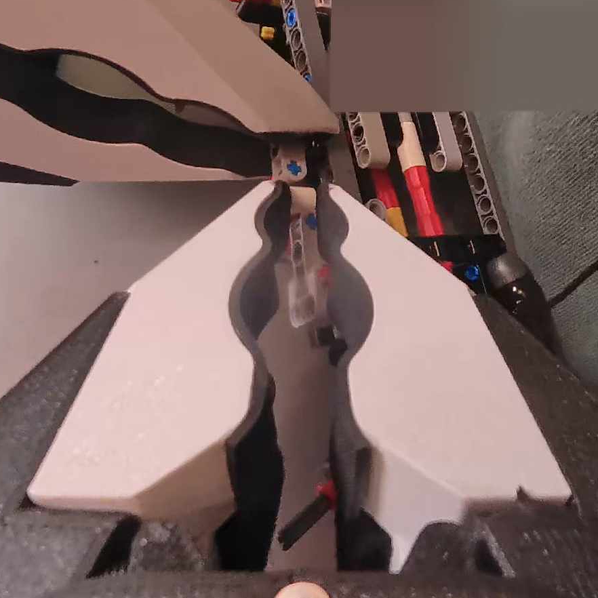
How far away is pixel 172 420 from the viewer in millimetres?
76

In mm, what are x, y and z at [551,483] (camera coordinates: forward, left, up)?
(68, -31, -22)

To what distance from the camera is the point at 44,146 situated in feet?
0.459

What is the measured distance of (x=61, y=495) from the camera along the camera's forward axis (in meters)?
0.067

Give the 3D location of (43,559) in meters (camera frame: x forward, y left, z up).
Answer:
(0.062, 0.027, -0.027)

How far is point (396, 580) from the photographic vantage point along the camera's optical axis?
5.6 centimetres

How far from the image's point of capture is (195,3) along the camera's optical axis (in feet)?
0.377

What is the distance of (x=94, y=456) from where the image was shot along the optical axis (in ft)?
0.233

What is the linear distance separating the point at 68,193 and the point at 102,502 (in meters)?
0.167

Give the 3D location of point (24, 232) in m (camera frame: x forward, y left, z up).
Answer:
(0.200, 0.101, 0.026)

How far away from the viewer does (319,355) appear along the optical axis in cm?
21.1

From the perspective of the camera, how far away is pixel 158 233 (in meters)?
0.210

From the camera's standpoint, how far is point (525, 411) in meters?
0.077
